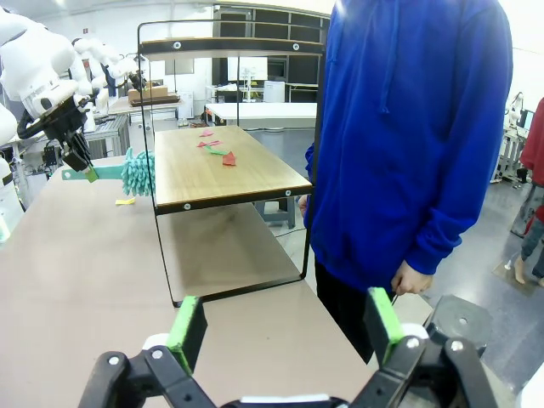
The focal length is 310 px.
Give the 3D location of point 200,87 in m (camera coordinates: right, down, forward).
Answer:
(-1.532, -2.630, 6.043)

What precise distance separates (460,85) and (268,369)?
0.431 m

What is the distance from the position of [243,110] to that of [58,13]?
5.440 metres

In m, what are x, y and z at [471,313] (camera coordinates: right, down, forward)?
(0.763, 0.393, 0.954)

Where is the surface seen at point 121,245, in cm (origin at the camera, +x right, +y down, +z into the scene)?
(-28.7, 6.6, 53.5)

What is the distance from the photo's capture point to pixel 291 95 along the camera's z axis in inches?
269.07

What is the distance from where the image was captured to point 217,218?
647 mm

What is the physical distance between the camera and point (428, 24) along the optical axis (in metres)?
0.303

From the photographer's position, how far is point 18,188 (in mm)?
1859

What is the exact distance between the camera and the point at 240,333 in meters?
0.377

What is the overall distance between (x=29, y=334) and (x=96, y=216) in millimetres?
358

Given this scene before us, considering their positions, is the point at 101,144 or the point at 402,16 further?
the point at 101,144

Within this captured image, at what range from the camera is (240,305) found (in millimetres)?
424

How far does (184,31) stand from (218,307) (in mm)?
6565

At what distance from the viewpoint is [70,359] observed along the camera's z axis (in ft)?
0.987

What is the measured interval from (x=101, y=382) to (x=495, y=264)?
100.62 inches

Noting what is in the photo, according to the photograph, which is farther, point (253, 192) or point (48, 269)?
point (48, 269)

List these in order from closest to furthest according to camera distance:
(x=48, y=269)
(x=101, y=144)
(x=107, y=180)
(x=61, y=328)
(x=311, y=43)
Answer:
(x=311, y=43) → (x=61, y=328) → (x=48, y=269) → (x=107, y=180) → (x=101, y=144)

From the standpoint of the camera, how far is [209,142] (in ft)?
1.897

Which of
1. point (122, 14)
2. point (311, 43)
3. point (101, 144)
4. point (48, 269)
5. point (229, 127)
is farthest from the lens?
point (122, 14)

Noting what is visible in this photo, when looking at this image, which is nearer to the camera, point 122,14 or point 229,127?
point 229,127

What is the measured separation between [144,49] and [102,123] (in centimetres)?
244.8

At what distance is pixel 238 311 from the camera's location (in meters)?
0.413
